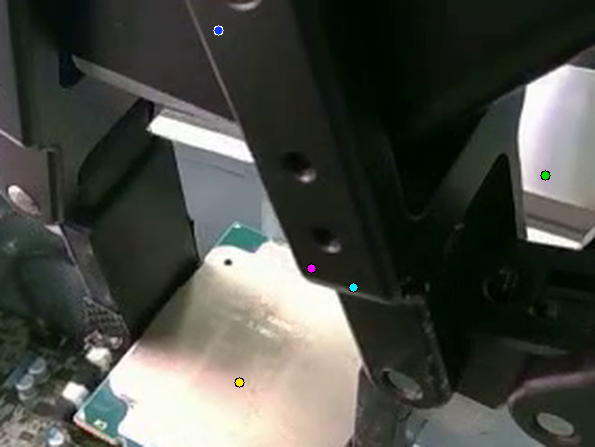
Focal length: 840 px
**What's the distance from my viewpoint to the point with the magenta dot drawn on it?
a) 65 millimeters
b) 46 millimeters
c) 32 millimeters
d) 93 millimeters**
d

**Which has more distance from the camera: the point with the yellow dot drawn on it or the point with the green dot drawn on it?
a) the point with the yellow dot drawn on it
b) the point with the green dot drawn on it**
b

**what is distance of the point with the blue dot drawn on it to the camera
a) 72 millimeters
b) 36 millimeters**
a

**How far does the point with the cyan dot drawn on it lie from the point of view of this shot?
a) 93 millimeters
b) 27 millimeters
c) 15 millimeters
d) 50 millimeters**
a

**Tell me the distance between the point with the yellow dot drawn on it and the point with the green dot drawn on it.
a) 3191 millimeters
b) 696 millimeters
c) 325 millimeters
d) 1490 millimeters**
c

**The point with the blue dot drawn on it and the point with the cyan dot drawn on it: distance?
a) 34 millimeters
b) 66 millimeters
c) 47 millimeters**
a

